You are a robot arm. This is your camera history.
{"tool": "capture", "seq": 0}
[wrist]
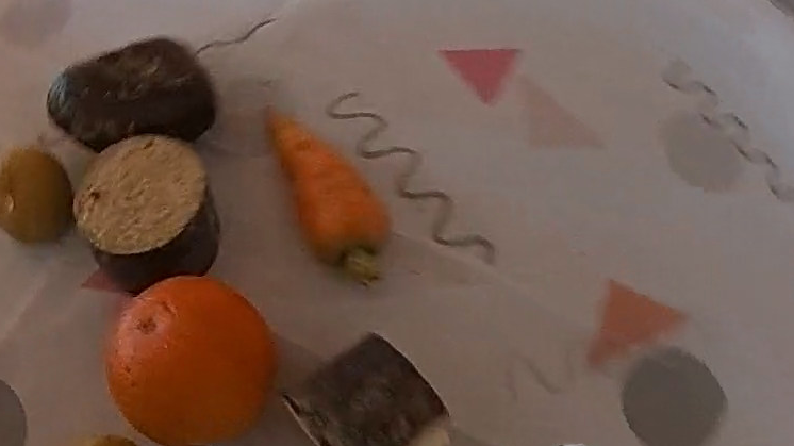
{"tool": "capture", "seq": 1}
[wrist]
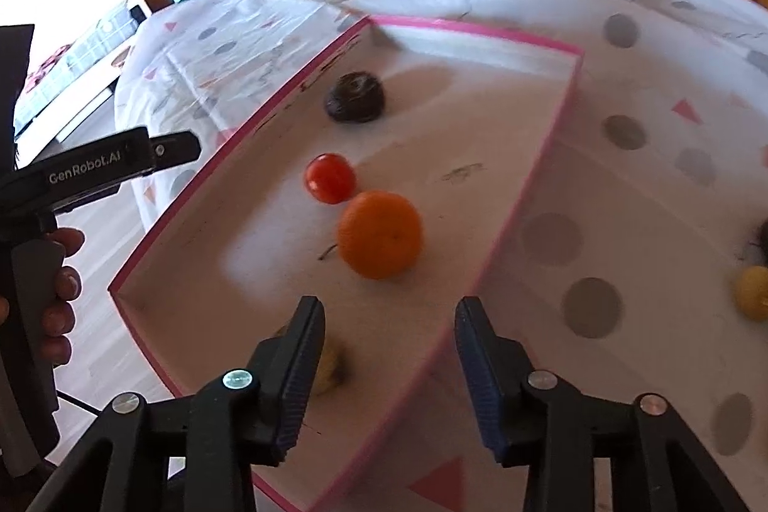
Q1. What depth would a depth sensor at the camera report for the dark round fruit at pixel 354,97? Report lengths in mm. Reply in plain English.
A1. The camera is separated from the dark round fruit at pixel 354,97 by 242 mm.

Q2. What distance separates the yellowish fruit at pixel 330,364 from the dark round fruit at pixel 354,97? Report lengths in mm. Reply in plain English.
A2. The real-world distance between the yellowish fruit at pixel 330,364 and the dark round fruit at pixel 354,97 is approximately 162 mm.

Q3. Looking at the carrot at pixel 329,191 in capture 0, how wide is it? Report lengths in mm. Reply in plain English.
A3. The width across the carrot at pixel 329,191 in capture 0 works out to 19 mm.

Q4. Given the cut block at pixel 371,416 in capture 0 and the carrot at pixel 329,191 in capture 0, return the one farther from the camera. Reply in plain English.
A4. Of the pair the cut block at pixel 371,416 in capture 0 and the carrot at pixel 329,191 in capture 0, the one farther out is the carrot.

